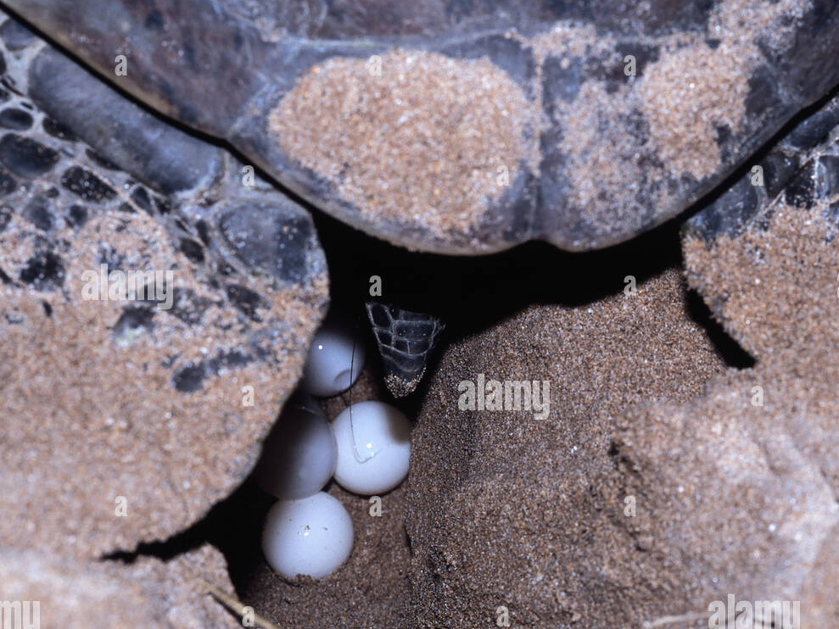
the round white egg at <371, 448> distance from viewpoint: 695 mm
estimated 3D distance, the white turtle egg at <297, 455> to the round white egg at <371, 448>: 51 mm
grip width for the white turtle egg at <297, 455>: 49 mm
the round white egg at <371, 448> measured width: 41 mm
